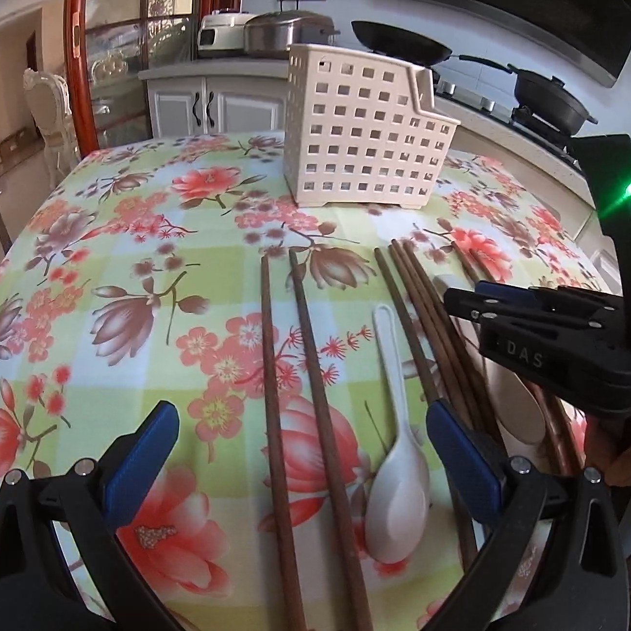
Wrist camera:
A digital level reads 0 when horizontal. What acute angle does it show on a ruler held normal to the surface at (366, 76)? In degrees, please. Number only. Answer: 1
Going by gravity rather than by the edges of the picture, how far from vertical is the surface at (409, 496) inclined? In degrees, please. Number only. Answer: 76
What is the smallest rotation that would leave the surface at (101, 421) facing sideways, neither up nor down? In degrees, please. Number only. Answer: 90
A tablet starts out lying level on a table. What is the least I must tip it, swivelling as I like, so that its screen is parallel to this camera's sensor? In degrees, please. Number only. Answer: 38
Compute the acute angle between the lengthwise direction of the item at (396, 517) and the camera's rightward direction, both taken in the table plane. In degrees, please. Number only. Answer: 85
